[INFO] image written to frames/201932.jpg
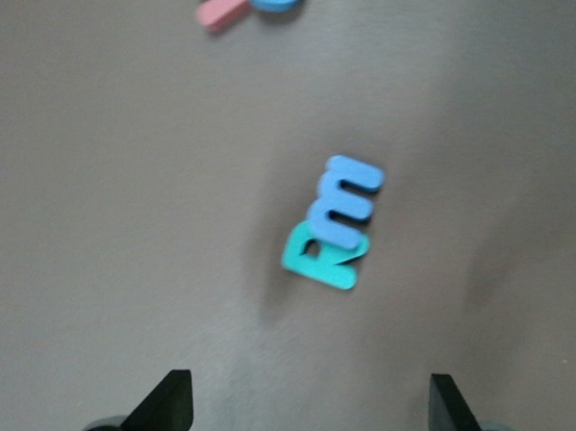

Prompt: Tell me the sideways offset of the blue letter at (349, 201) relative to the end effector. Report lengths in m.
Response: 0.016m to the right

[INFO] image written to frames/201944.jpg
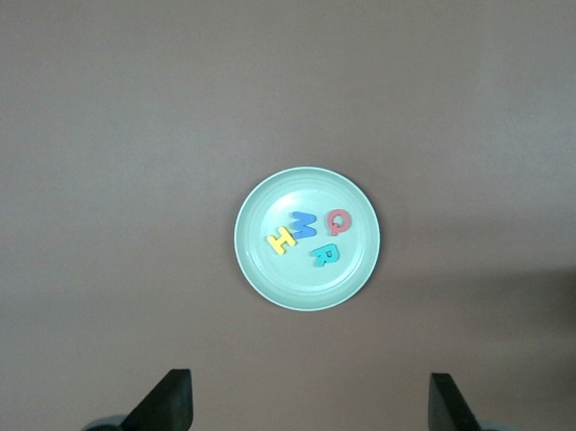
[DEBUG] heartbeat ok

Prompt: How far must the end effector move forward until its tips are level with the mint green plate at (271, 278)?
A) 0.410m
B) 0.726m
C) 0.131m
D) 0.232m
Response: A

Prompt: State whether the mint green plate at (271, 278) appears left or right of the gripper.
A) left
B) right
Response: A

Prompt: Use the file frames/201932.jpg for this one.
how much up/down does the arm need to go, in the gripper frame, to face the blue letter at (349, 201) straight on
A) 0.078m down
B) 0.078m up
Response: B

